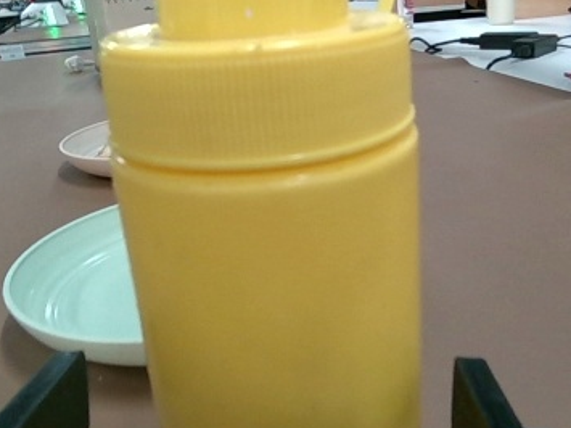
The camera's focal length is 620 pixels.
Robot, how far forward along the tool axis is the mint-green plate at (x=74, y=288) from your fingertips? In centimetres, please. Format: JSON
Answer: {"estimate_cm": 18.9}
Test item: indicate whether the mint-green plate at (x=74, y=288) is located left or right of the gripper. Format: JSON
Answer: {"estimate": "left"}
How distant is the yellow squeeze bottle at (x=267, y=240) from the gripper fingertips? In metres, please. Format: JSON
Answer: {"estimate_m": 0.071}
